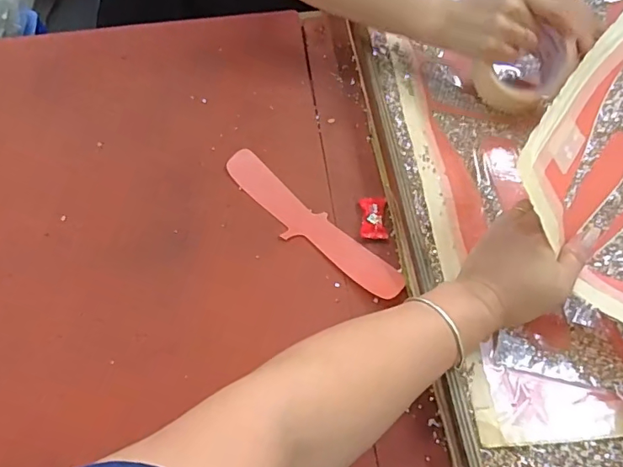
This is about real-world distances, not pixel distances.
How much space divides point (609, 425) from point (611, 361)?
0.177ft

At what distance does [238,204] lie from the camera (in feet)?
1.694

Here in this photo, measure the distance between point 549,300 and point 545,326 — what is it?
0.232 ft

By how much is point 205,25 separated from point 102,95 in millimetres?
168

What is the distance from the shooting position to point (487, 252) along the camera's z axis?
16.15 inches

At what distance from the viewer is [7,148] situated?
0.551 meters

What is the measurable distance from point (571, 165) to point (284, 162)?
0.279m

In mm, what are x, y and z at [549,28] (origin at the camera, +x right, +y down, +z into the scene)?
(252, -218, 523)

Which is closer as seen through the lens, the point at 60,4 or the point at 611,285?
the point at 611,285

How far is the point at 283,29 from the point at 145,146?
24.2 cm

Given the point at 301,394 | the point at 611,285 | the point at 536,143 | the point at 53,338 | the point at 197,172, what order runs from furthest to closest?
the point at 197,172, the point at 53,338, the point at 611,285, the point at 536,143, the point at 301,394

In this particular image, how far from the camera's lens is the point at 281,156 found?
1.789ft

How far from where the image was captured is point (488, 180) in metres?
0.515

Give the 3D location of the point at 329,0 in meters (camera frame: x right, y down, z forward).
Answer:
(0.020, -0.262, 0.554)

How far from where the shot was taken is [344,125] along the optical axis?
564mm

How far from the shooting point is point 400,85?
559 millimetres

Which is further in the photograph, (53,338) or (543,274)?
(53,338)

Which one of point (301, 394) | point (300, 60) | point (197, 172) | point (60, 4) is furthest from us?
point (60, 4)

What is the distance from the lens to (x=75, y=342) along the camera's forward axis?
1.481 feet

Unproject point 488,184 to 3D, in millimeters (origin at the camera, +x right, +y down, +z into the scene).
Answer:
(183, -51, 512)

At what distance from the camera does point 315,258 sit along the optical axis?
1.589 ft

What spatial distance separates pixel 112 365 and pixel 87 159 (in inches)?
9.18

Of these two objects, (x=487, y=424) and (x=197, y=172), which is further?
(x=197, y=172)
